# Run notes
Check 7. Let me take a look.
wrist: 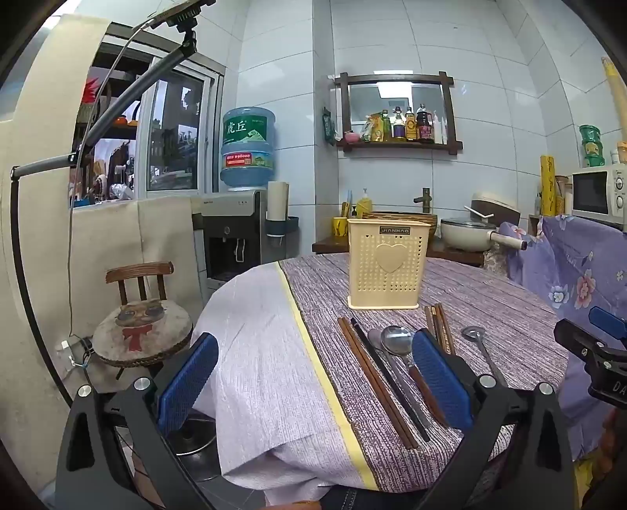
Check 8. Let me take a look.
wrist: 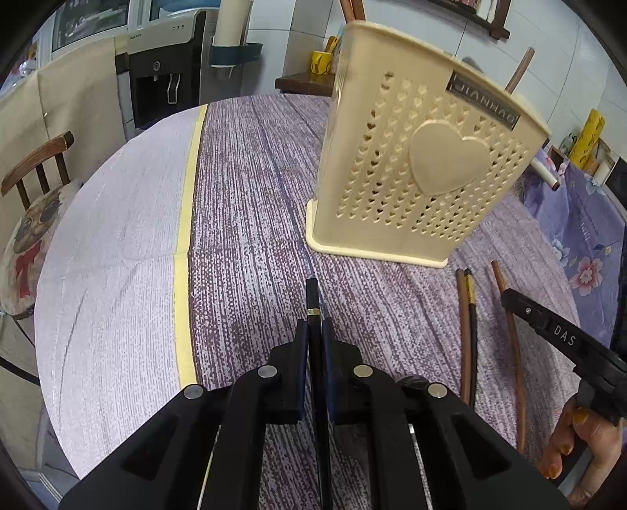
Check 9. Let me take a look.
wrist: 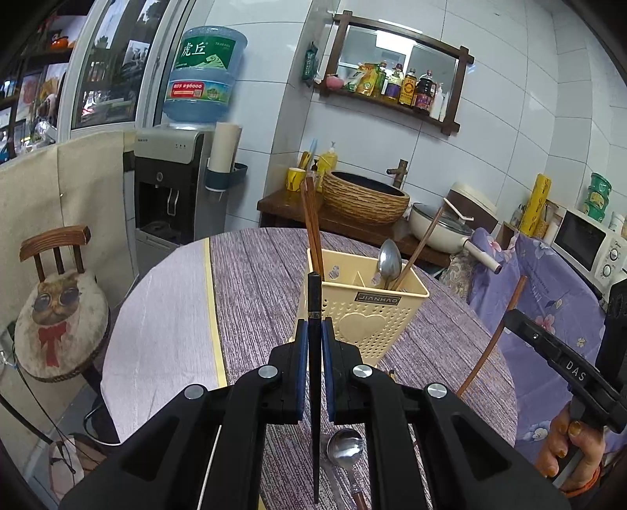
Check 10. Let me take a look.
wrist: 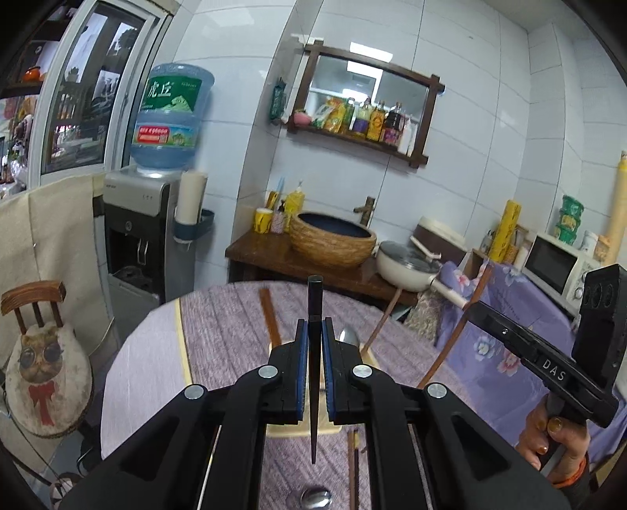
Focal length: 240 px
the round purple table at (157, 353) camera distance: 361 mm
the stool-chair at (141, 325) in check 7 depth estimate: 506 mm
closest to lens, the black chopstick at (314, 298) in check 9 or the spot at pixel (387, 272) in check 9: the black chopstick at (314, 298) in check 9
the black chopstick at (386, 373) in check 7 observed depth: 247 mm
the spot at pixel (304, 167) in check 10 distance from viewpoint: 1184 mm
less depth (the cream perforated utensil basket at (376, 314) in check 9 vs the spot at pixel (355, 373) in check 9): the spot at pixel (355, 373) in check 9
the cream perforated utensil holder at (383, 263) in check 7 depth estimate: 393 mm
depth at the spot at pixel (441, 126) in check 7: 1093 mm
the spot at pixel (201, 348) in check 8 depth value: 123 mm
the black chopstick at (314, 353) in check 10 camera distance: 113 mm
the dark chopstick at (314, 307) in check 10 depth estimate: 114 mm
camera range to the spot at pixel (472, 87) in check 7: 967 mm
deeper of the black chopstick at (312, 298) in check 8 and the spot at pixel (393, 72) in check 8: the black chopstick at (312, 298) in check 8
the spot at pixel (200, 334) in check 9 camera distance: 311 mm
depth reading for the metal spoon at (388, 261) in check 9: 299 mm
